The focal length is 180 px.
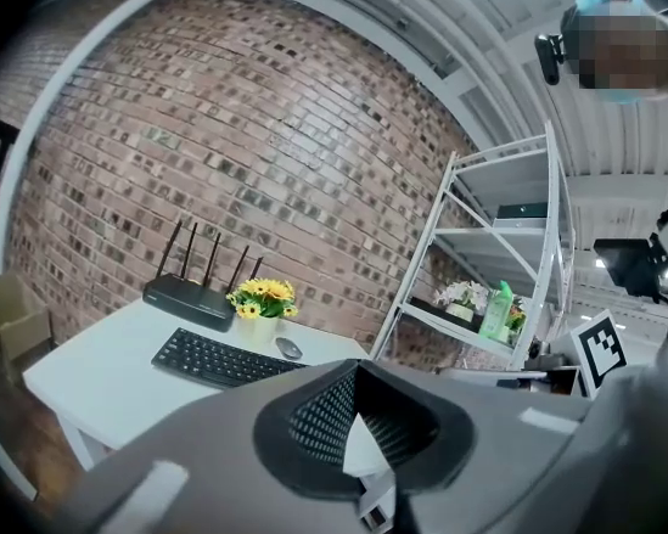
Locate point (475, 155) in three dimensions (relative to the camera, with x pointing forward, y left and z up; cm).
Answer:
(73.7, -74.9, 62.0)

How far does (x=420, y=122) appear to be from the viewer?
2.778ft

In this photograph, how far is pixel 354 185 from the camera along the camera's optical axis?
0.775m

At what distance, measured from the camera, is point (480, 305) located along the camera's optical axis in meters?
0.572

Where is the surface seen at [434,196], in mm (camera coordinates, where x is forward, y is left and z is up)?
(934, -579, 417)

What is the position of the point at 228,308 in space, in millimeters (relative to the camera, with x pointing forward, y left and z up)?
(500, 310, -119)

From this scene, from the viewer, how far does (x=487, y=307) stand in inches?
21.90

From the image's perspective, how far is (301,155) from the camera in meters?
0.687

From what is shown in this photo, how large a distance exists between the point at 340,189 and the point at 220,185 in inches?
18.64

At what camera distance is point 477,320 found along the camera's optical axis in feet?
2.101

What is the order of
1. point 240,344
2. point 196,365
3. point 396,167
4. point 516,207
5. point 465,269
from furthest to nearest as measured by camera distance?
point 465,269 → point 396,167 → point 516,207 → point 240,344 → point 196,365

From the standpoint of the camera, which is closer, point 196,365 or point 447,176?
point 196,365

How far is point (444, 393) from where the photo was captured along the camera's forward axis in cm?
5.6

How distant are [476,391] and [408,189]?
38.98 inches

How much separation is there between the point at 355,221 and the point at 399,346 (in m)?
0.745

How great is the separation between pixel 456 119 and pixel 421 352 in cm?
167.4

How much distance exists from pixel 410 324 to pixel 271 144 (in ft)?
3.710

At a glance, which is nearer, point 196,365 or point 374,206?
point 196,365

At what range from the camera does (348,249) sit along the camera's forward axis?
0.803m

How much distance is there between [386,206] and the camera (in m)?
0.838

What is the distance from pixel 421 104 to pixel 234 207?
1.209m

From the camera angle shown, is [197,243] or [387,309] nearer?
[197,243]

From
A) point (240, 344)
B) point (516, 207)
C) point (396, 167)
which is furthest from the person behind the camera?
point (396, 167)
